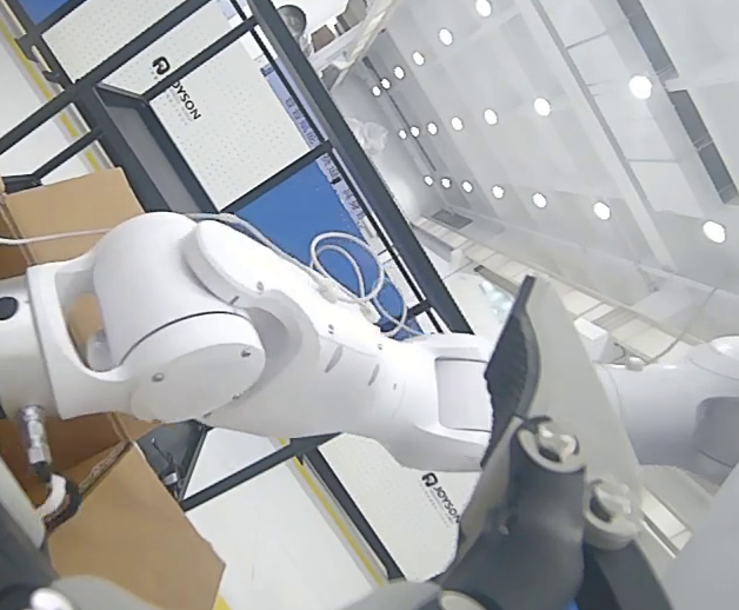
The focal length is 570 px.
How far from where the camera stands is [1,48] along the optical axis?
2.328 metres

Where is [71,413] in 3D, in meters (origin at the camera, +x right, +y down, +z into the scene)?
(-0.140, 0.053, 0.250)

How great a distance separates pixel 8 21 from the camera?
257.4 cm

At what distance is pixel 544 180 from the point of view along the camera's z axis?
651.8cm

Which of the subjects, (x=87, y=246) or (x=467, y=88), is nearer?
(x=87, y=246)

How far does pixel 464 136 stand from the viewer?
20.712ft

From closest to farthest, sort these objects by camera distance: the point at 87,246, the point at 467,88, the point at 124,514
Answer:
1. the point at 124,514
2. the point at 87,246
3. the point at 467,88

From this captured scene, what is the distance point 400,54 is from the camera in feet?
19.773

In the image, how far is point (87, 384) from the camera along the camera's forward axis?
0.804ft

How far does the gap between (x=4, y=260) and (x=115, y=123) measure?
1.787 ft

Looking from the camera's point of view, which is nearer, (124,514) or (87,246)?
(124,514)

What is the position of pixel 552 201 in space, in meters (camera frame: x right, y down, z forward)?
(1.976, -1.134, 6.587)

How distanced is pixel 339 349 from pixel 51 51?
3.161 m

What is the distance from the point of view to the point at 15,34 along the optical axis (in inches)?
100.42

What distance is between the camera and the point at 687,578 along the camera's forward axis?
411 millimetres

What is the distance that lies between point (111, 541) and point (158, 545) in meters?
0.051

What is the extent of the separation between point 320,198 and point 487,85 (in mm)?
3815

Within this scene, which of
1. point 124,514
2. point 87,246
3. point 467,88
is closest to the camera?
point 124,514

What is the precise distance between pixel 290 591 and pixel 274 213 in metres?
1.805

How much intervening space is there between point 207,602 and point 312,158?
2.746 meters

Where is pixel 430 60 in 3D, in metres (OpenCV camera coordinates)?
(0.655, -2.582, 6.016)

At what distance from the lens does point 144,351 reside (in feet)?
0.820
